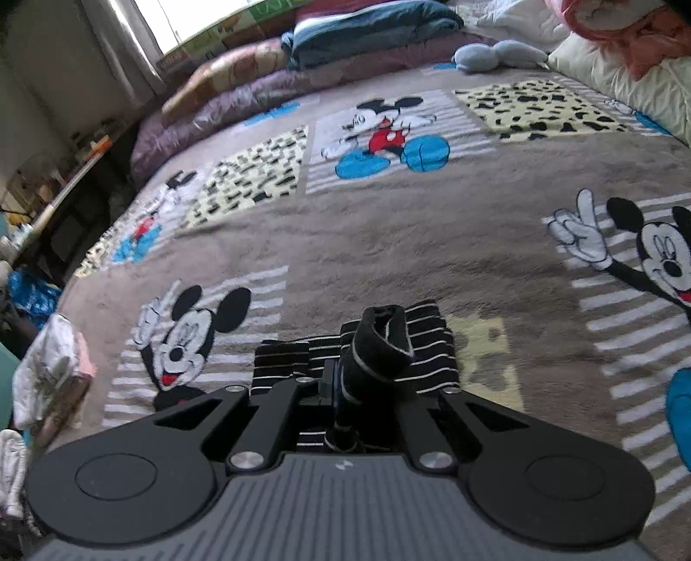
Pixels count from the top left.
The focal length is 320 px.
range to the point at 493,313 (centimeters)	26.6
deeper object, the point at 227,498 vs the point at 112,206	point at 112,206
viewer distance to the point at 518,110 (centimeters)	45.4
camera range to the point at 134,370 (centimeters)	38.5
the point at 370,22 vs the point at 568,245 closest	point at 568,245
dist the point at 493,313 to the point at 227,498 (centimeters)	27.3
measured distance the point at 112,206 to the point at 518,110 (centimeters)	182.1
